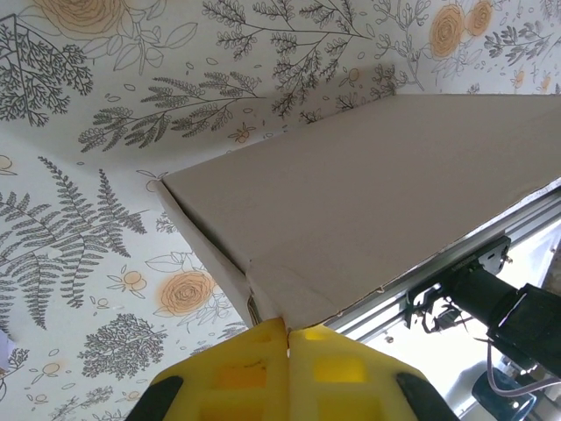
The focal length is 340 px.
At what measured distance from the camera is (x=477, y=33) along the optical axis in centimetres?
29.4

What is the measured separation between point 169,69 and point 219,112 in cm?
3.8

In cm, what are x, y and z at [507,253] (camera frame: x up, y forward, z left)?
(-6.4, 51.2, -33.8)

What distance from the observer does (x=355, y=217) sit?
0.121 m

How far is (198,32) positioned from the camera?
18.6 cm

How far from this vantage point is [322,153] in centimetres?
18.3

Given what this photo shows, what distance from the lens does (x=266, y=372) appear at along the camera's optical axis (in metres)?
0.068

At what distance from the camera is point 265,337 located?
0.266 ft

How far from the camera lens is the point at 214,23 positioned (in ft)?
0.617

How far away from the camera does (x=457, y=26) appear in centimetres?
27.9

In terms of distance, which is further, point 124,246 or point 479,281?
point 479,281

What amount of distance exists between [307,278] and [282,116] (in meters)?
0.159

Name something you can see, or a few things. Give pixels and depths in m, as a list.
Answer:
- raised brown panel (367, 193): 0.134 m

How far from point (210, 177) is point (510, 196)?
133mm

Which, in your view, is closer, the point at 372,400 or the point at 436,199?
the point at 372,400

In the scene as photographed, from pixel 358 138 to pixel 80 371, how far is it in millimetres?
247

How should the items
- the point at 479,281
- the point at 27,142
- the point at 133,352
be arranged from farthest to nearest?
the point at 479,281 → the point at 133,352 → the point at 27,142

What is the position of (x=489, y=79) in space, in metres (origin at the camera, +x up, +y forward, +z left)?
(0.128, 0.329, -0.200)
